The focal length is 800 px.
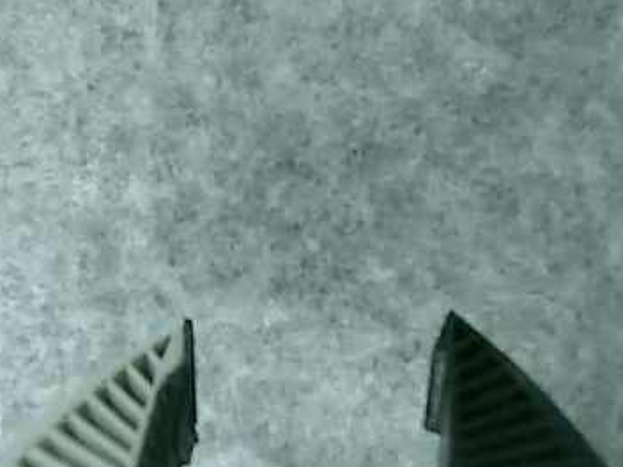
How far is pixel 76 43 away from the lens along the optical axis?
0.134 metres

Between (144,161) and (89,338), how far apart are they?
1.36 inches

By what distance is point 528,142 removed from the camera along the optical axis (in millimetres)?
138

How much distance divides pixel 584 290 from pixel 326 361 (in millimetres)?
48

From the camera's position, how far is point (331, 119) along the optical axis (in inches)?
5.42

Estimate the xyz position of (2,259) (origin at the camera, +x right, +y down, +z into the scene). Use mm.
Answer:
(-56, 5, 143)

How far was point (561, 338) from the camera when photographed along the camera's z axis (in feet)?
0.479

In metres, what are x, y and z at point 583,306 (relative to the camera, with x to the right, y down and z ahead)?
(0.048, 0.013, 0.145)

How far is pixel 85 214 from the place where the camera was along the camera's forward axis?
0.463 feet

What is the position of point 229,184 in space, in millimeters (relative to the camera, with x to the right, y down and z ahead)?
(-15, -9, 140)

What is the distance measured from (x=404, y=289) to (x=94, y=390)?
0.061 meters

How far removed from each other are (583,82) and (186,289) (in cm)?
7.7

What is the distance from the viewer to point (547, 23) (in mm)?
134

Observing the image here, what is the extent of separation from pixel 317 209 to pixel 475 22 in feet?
0.134

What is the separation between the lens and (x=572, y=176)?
0.458 ft

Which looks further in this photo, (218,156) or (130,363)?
(218,156)

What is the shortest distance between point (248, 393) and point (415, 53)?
68mm

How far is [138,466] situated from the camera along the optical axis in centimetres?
9.3

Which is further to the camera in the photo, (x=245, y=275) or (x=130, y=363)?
(x=245, y=275)

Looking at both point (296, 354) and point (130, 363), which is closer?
point (130, 363)

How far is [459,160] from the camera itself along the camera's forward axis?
13.9 centimetres
